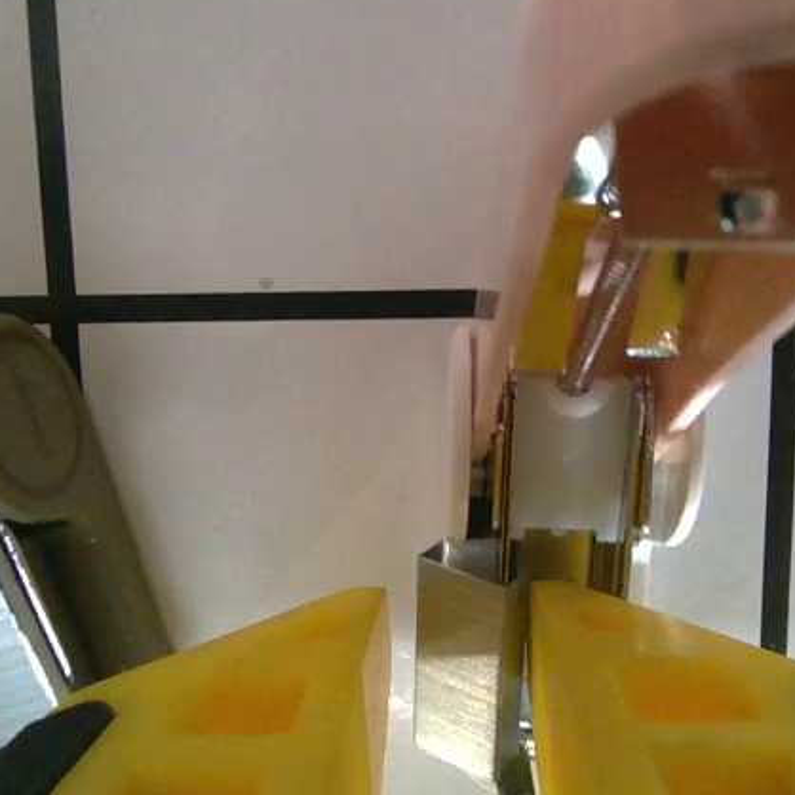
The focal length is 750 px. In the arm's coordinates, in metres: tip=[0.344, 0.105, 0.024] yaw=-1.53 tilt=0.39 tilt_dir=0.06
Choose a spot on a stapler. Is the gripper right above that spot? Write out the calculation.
Stapler: pixel (565, 455)
Going straight down, the gripper lands at: (457, 623)
Offset right in the image: about 0.012 m
Offset up in the image: about 0.023 m
Image right, in the arm's axes = (cos(yaw), sin(yaw)) = (cos(-1.53), sin(-1.53)) = (0.041, -0.999)
Image up, in the arm's axes = (-sin(yaw), cos(yaw)) = (0.999, 0.041)
Move = offset right * image right + offset up * image up = 0.012 * (0.041, -0.999) + 0.023 * (0.999, 0.041) = (0.023, -0.011) m
New position = tip + move = (0.344, 0.105) + (0.023, -0.011) = (0.367, 0.094) m
Length of the move = sqrt(0.023^2 + (-0.011)^2) = 0.025 m
Lined up (within 0.02 m)? 0.025 >= 0.02, so no
